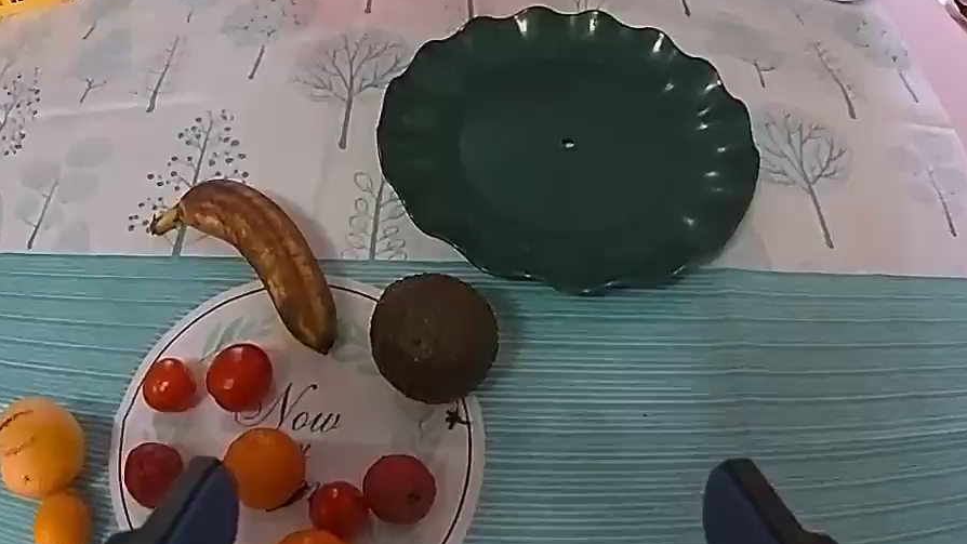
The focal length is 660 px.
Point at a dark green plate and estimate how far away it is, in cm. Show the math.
Location: (583, 156)
Opposite edges: (384, 103), (752, 192)
Apparent size = sqrt((752 - 384)**2 + (192 - 103)**2) = 379 px
Physical size ~ 24.1 cm
Distance = focal length * physical size / apparent size = 660 * 24.1 / 379 = 42.0 cm
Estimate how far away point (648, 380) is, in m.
0.34
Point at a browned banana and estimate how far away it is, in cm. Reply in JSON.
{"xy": [247, 219], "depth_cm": 36.2}
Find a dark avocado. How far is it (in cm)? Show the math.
Location: (433, 326)
Opposite edges: (434, 274), (434, 403)
Apparent size = 403 - 274 = 129 px
Physical size ~ 6.1 cm
Distance = focal length * physical size / apparent size = 660 * 6.1 / 129 = 31.2 cm
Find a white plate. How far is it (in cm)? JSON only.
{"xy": [336, 405], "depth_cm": 33.9}
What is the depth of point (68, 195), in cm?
42.0
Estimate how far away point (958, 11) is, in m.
1.75
